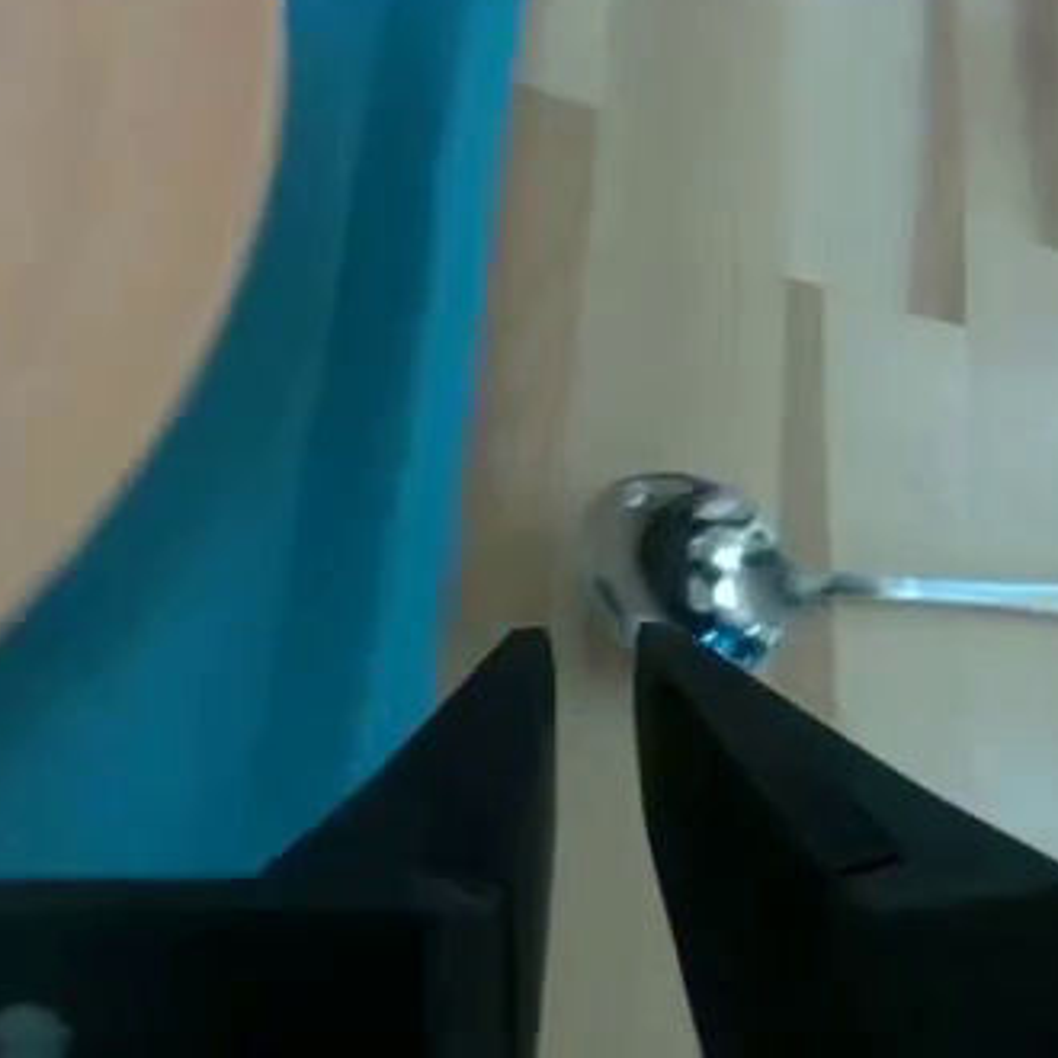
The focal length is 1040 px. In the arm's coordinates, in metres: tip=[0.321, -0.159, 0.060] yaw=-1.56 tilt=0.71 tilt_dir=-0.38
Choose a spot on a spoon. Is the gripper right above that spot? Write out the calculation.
Spoon: pixel (690, 565)
Going straight down, the gripper lands at: (436, 721)
Offset right in the image ≈ 0.038 m
Offset up in the image ≈ 0.026 m
Image right, in the arm's axes = (cos(yaw), sin(yaw)) = (cos(-1.56), sin(-1.56)) = (0.011, -1.000)
Image up, in the arm's axes = (-sin(yaw), cos(yaw)) = (1.000, 0.011)
Move = offset right · image right + offset up · image up = 0.038 · (0.011, -1.000) + 0.026 · (1.000, 0.011) = (0.026, -0.038) m
New position = tip + move = (0.321, -0.159) + (0.026, -0.038) = (0.347, -0.197) m
Distance to move = √(0.026² + (-0.038)²) = 0.046 m
Lined up (within 0.02 m)? 0.046 ≥ 0.02, so no
